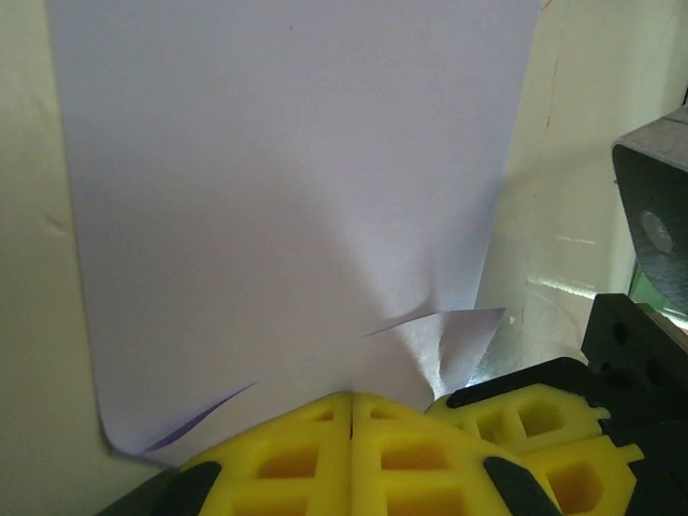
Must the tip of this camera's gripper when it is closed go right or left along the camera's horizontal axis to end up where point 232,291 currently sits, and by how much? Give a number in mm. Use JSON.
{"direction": "left", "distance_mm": 18}

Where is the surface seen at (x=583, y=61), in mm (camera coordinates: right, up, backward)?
(79, 64, -138)

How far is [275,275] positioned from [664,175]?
0.08 meters

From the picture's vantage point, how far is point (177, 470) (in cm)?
6.6

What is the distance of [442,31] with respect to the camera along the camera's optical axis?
8.1 cm

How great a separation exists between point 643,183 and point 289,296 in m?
0.08

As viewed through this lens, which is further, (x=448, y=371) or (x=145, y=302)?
(x=448, y=371)

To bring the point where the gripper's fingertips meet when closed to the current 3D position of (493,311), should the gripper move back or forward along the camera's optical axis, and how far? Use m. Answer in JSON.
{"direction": "forward", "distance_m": 0.045}

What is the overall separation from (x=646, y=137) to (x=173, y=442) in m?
0.10

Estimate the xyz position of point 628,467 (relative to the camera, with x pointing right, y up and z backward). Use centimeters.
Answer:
(6.0, -4.4, -8.8)

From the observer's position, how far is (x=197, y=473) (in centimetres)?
6.0

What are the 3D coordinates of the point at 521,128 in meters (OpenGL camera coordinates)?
(0.050, 0.036, -0.119)

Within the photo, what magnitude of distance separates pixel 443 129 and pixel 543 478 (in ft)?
0.26

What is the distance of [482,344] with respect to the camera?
138 mm

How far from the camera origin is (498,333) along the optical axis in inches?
6.09

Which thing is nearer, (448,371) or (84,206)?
(84,206)

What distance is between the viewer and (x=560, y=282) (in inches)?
7.69

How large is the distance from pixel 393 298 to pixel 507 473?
0.144ft

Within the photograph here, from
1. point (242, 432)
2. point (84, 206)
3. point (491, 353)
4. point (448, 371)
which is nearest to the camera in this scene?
point (84, 206)

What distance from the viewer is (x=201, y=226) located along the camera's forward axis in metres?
0.06

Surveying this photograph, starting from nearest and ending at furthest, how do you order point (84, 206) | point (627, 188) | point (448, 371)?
point (84, 206) < point (627, 188) < point (448, 371)

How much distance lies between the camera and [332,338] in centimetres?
8.4

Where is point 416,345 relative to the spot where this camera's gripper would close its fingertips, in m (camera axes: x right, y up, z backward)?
(0.017, 0.012, -0.016)

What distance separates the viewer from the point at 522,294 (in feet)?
0.53

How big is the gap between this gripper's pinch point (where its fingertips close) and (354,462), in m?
0.03

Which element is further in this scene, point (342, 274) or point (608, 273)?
point (608, 273)
